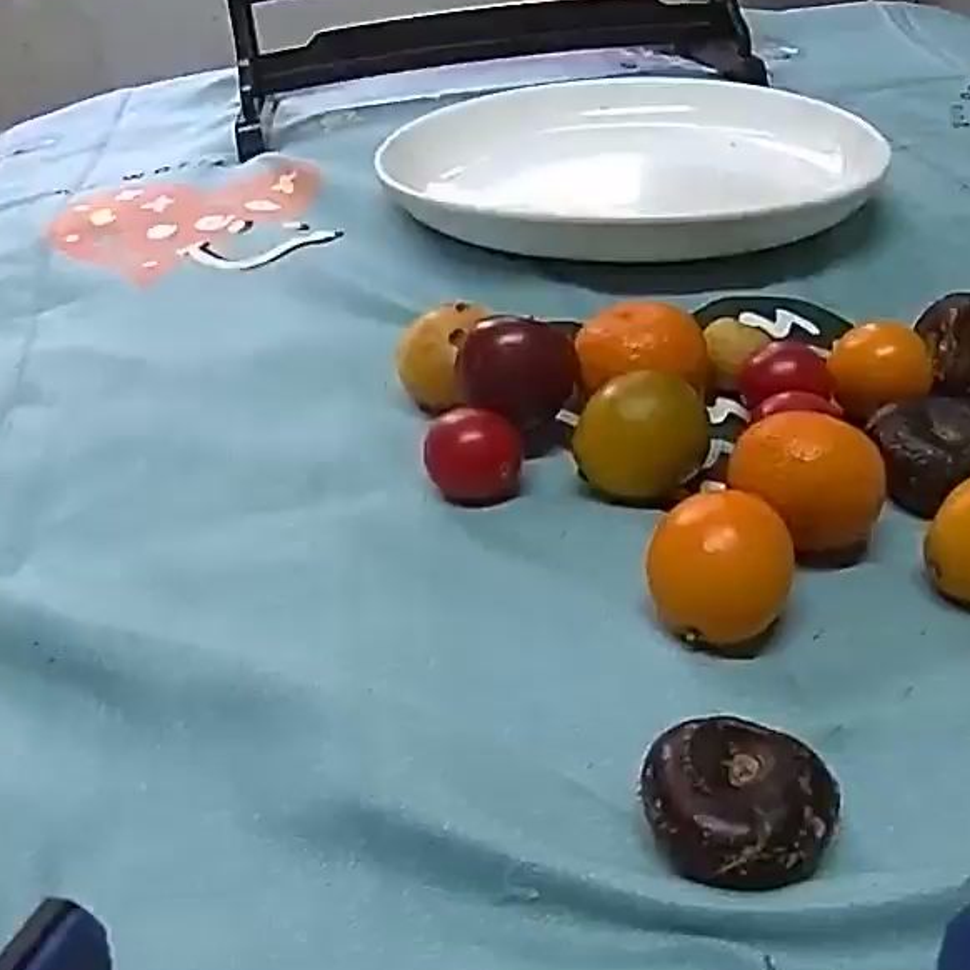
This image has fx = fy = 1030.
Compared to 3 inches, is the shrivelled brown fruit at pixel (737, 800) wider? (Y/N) N.
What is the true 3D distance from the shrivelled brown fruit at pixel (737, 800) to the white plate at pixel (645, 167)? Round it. 16 inches.
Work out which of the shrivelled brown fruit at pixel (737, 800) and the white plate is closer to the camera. The shrivelled brown fruit.
